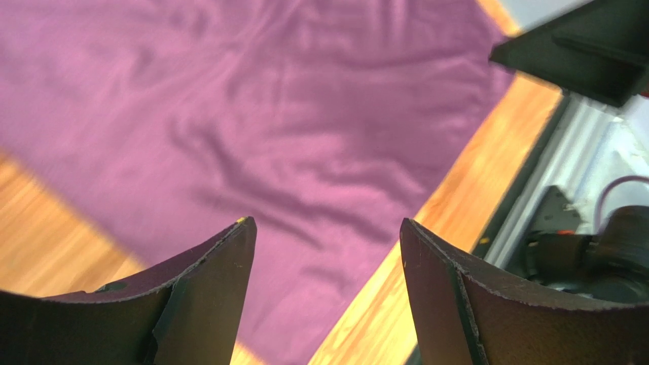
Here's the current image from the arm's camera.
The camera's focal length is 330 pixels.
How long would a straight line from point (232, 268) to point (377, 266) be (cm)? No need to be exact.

23

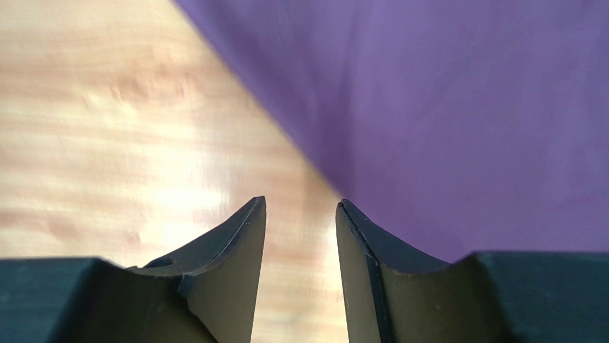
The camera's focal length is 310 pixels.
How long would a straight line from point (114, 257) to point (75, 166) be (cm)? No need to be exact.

7

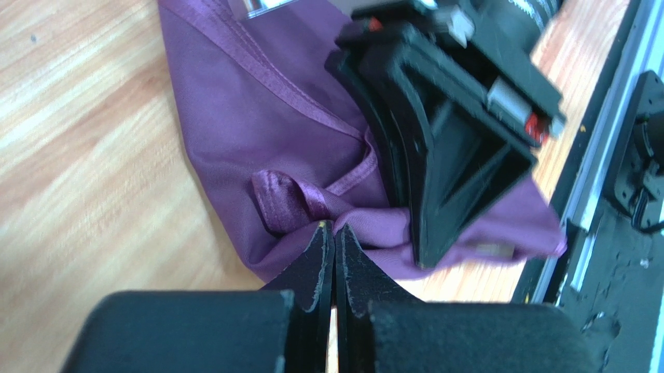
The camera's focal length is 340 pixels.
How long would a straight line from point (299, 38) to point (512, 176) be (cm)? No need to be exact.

15

